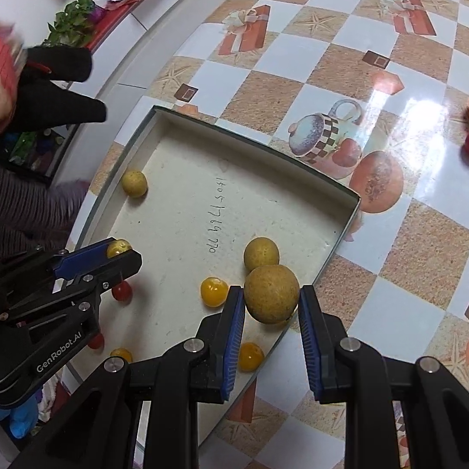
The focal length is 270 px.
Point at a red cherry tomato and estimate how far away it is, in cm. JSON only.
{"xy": [120, 292], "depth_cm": 21.3}
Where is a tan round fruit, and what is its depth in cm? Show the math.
Position in the image: (270, 292)
Edge pixels: (269, 265), (273, 323)
Span in the image = √((273 - 269)² + (323 - 265)²) = 58 px
Actual span ≈ 2.6 cm
Depth = focal length · actual span / span in the image = 270 · 2.6 / 58 = 12.1 cm
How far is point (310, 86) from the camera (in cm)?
22.6
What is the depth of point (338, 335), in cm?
8.0
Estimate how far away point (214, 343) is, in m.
0.075
